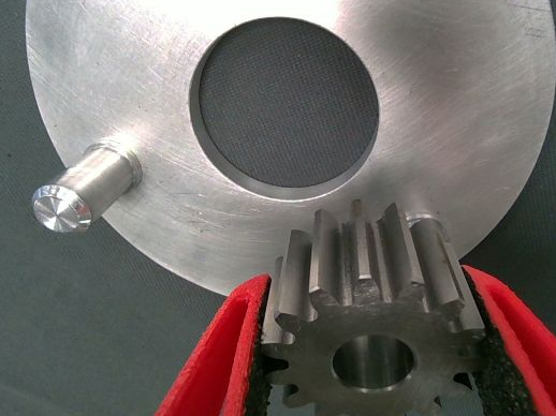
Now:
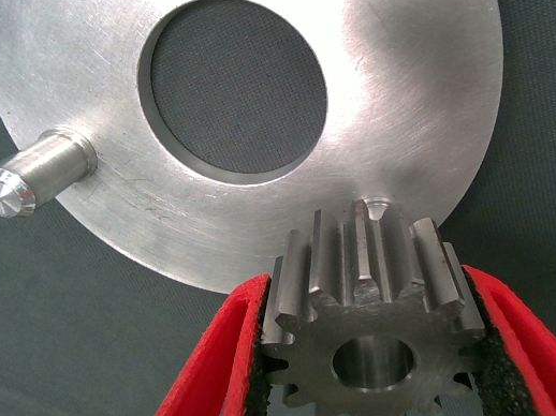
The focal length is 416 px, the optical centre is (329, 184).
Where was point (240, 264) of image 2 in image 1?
hidden
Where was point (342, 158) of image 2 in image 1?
[390, 175]
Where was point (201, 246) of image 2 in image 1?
[241, 258]
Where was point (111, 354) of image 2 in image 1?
[138, 361]
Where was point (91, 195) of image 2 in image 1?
[133, 208]
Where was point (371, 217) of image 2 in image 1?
hidden
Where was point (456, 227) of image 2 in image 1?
[496, 244]
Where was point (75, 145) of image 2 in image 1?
[122, 158]
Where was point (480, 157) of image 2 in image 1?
[525, 177]
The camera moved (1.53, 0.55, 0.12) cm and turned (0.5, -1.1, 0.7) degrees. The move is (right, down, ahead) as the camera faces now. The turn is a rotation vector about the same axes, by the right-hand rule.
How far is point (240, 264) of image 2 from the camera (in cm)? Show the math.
Match in image 1: hidden, so can't triangulate
Estimated depth ≈ 13.2 cm
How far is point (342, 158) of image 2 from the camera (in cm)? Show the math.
Match in image 1: (390, 175)
Lens distortion: small
Corrected for the turn = (390, 175) rotated by (-0.5, 1.1, -0.7) degrees = (398, 178)
Parallax in x = 398 - 342 = 56 px
Pixels from centre = 398 - 329 = 69 px
Depth = (focal length × move right - pixels from centre × move ahead) / parallax = (416 × 1.53 - 69 × 0.12) / 56 = (636.48 - 8.28) / 56 = 628.2 / 56 = 11.2 cm
